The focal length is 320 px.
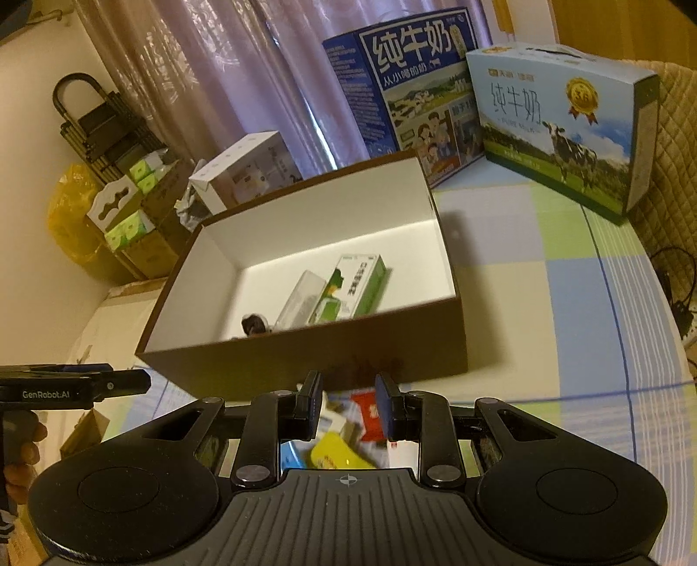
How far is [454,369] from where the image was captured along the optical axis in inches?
11.65

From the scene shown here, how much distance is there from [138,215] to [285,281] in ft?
2.977

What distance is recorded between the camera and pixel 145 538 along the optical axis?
0.034 m

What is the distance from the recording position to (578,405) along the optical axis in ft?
0.774

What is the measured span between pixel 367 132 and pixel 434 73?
147 mm

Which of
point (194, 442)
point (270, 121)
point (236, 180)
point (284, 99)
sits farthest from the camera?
point (270, 121)

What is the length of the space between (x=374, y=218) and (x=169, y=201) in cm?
107.0

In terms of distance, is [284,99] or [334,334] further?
[284,99]

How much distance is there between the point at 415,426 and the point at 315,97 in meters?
1.529

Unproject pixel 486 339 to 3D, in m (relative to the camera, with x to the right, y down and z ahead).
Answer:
(0.143, 0.040, 0.317)

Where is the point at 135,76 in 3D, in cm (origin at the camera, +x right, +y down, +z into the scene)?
(-122.3, -129.2, 122.4)

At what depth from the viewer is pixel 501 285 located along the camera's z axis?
0.350 meters

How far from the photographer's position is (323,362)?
28.8 centimetres

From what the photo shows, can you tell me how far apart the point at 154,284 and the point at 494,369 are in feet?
4.614

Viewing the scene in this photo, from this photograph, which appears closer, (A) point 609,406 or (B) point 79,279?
(A) point 609,406

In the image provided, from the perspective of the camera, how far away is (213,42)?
1071 millimetres

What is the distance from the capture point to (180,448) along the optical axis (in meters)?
0.060

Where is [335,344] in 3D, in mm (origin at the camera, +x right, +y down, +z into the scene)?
(-10, 35, 264)

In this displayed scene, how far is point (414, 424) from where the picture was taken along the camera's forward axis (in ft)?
0.310

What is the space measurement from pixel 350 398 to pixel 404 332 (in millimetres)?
120

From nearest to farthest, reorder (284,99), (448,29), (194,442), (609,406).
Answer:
(194,442), (609,406), (448,29), (284,99)

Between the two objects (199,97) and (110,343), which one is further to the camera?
(199,97)

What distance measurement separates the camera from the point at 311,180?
0.418m
